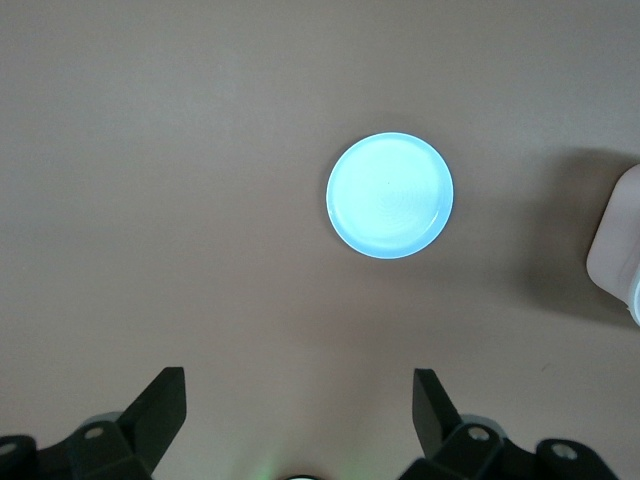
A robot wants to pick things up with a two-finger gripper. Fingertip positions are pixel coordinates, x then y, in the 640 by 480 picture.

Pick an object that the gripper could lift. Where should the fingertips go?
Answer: [[400, 227], [401, 265]]

